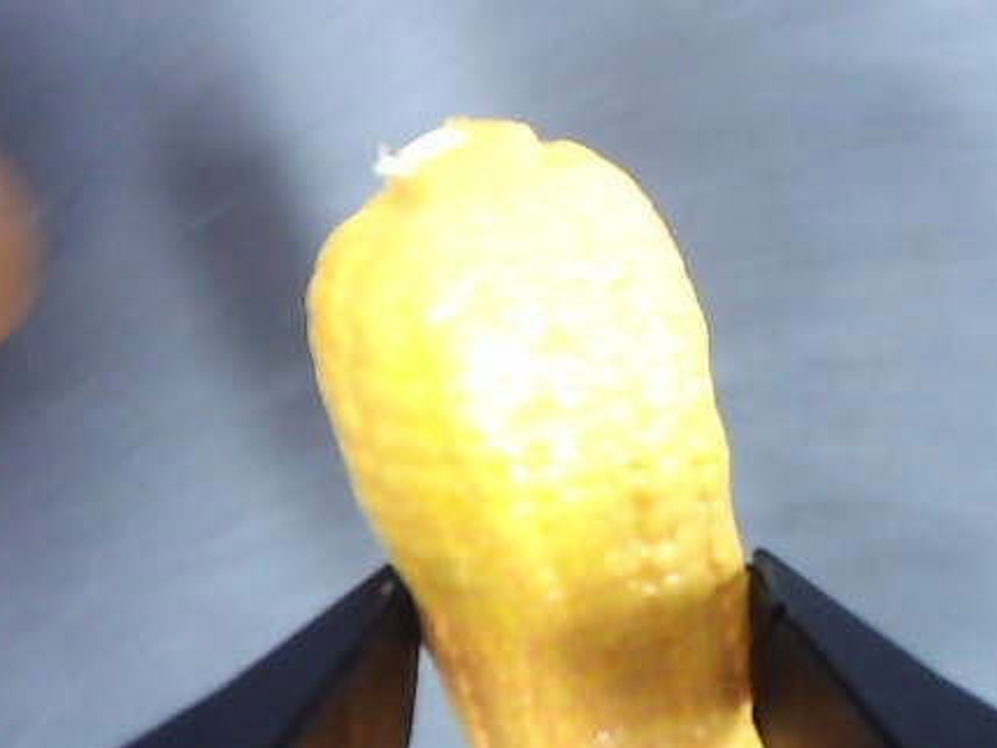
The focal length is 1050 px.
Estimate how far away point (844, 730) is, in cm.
13.9
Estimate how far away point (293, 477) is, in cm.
31.3
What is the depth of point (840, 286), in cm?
41.3
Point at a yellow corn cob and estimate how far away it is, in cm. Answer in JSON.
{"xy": [507, 331], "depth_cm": 14.6}
